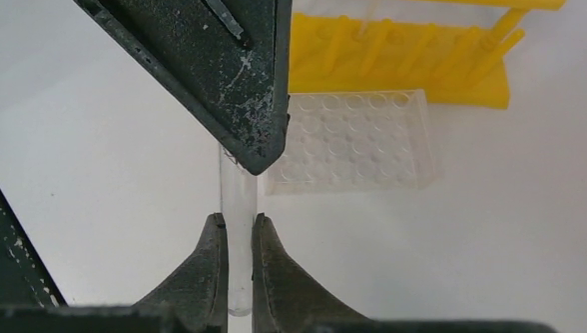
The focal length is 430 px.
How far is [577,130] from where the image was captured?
408mm

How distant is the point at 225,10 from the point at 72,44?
332 millimetres

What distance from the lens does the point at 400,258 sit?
34.2cm

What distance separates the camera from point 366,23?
1.342 ft

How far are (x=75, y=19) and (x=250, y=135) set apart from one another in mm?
350

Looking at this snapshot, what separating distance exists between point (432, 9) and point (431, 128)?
13.2 cm

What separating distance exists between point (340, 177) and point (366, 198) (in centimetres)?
2.7

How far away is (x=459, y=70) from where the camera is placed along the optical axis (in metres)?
0.400

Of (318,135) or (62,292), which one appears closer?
(62,292)

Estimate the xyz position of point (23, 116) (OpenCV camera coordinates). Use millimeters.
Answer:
(-229, -43, 342)

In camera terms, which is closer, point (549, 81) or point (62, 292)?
point (62, 292)

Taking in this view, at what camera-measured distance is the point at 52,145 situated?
336 millimetres

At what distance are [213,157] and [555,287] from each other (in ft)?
0.938

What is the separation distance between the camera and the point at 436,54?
1.324ft

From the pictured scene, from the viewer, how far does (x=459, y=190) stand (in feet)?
1.215

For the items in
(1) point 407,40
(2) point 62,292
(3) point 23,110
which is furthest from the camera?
(1) point 407,40

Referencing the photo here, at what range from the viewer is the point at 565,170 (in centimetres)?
39.1

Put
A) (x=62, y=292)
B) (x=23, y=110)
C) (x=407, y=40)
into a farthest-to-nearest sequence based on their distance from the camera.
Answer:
(x=407, y=40)
(x=23, y=110)
(x=62, y=292)

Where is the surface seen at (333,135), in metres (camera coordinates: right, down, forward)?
(0.033, -0.026, 0.370)

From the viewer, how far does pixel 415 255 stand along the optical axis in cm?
34.4

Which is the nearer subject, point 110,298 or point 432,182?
point 110,298

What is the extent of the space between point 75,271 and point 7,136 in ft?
0.431

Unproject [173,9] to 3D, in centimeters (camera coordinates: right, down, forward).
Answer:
(-3.0, -3.9, 10.4)
